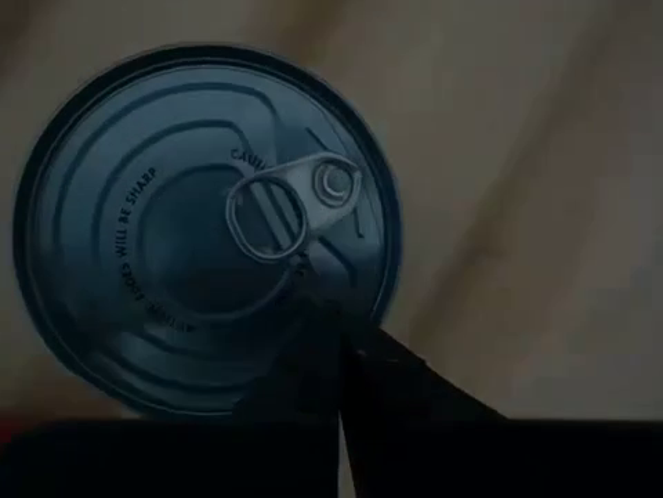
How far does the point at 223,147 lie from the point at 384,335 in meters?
0.061

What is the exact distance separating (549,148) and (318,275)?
7.9cm

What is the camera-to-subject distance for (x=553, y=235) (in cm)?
14.2

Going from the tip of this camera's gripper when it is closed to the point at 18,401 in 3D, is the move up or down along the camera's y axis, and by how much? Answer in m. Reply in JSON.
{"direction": "down", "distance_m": 0.021}

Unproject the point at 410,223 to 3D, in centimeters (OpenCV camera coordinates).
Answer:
(2.3, -0.7, 13.1)

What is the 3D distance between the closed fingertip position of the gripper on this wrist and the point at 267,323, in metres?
0.022

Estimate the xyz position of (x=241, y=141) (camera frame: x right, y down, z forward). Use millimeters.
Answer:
(-23, -27, 112)

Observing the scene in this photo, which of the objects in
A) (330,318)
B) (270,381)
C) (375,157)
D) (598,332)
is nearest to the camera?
(270,381)

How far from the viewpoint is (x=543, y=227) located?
141mm

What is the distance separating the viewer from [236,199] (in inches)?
4.46

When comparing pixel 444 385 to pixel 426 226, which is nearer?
pixel 444 385

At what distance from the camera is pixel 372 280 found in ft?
0.412

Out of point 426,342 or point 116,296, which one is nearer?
point 116,296

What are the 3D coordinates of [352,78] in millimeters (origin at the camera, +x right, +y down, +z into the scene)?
(5, -46, 120)

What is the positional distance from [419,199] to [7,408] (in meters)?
0.126

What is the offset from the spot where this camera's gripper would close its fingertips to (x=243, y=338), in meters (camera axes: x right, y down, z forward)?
(-0.026, 0.004, 0.008)

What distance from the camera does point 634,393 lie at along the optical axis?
6.26 inches

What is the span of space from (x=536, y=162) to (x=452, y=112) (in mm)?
31

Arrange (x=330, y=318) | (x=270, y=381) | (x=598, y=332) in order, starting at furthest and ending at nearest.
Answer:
1. (x=598, y=332)
2. (x=330, y=318)
3. (x=270, y=381)

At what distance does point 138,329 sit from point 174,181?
1.55 inches

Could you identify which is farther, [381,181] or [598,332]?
[598,332]

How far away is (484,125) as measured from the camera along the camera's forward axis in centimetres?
13.1

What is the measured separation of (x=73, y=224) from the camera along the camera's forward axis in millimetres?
107

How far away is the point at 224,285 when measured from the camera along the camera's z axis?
0.115 m

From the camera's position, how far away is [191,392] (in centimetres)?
11.6

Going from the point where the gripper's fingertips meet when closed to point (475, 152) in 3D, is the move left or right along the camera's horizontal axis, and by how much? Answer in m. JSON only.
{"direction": "right", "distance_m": 0.039}
